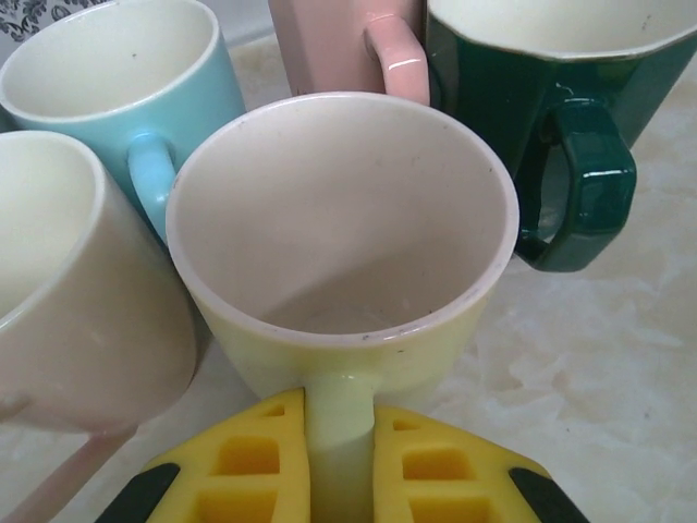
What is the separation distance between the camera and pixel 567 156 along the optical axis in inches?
4.39

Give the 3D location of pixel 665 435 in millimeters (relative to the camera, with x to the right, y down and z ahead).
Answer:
(121, 63, 158)

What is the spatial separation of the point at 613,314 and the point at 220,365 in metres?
0.176

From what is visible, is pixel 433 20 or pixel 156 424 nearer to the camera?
pixel 433 20

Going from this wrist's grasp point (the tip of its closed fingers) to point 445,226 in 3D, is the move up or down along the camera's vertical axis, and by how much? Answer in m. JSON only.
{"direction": "up", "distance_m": 0.046}

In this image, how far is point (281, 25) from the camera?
177 mm

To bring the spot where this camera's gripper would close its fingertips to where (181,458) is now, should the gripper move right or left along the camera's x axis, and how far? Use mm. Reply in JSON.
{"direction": "left", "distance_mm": 26}

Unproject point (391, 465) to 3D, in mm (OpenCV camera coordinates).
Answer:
(8, 30, 64)

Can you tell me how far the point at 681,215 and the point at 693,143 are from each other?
5.7 cm

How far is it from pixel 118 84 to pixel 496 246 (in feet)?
0.587

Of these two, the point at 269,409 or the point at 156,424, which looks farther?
the point at 156,424

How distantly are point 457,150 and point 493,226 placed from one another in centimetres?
2.6

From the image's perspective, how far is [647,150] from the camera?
237mm

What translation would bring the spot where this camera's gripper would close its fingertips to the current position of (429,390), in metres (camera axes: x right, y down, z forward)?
(0.022, -0.002, 0.016)

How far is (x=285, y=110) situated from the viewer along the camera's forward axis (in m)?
0.123

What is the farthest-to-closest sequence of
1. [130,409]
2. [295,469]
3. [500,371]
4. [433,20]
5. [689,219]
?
[689,219]
[500,371]
[130,409]
[433,20]
[295,469]

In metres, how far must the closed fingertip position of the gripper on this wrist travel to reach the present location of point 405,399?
0.018

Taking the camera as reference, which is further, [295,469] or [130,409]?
[130,409]

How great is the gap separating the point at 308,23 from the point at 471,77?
72 millimetres

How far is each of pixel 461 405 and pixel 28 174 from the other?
0.176 metres

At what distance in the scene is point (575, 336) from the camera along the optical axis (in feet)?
0.600

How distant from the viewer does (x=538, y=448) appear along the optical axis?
160 mm

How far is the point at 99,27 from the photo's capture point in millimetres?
178

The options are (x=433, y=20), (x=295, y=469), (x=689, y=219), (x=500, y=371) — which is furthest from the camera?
(x=689, y=219)

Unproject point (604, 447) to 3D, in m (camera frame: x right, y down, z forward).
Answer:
(0.098, 0.068, 0.158)

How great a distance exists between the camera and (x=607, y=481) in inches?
5.97

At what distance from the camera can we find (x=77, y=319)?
0.109 meters
